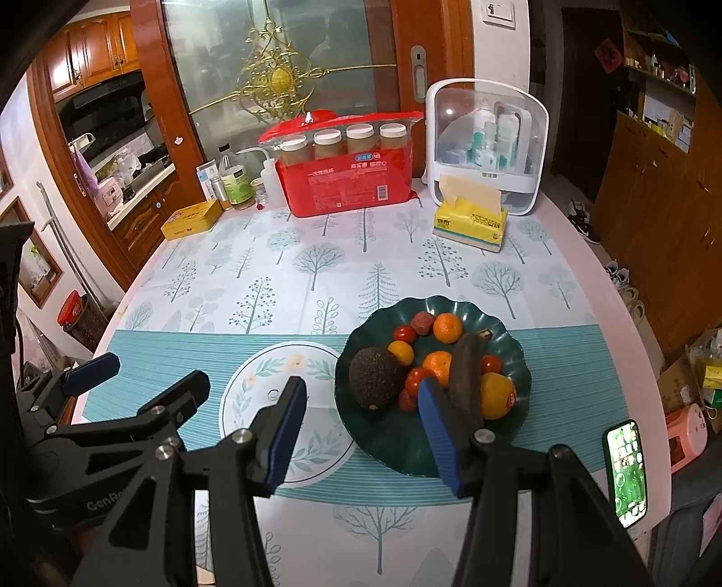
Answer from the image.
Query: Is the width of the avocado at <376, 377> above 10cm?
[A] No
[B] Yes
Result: A
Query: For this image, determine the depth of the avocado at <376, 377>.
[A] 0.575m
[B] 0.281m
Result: B
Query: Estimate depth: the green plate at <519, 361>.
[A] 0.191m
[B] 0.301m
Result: B
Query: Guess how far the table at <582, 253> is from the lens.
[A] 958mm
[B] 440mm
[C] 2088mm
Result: B
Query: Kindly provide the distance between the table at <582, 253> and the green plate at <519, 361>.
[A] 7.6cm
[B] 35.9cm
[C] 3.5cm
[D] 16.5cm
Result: B
